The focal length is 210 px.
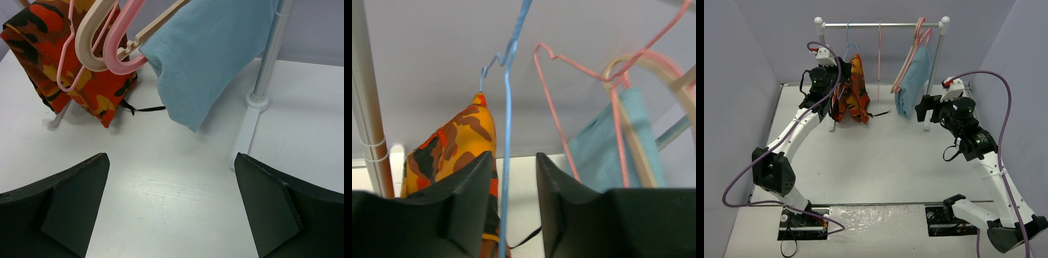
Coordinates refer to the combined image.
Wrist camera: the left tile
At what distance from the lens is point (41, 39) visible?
353 millimetres

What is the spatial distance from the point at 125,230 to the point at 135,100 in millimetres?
325

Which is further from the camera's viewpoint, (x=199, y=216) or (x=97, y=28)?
(x=199, y=216)

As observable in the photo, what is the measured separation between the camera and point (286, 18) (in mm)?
308

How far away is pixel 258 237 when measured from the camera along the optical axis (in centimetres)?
10.8

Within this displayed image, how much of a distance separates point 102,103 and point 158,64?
0.25m

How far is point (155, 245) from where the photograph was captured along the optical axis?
42.0 centimetres

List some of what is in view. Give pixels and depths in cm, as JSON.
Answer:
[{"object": "trousers", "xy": [81, 81], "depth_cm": 42.0}]

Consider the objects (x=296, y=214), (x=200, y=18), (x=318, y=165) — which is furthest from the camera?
(x=318, y=165)

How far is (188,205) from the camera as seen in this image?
446 mm

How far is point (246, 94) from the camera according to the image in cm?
51.5

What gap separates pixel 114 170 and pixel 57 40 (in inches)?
11.69

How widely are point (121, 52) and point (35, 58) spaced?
0.21 m

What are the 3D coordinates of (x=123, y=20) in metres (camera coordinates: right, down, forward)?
(-0.048, -0.111, 0.217)

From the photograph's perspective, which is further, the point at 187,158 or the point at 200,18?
the point at 187,158

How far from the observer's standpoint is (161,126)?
0.54 m

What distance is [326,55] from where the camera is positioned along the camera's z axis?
1.827 feet

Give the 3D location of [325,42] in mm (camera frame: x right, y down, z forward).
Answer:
(392, -216, 528)
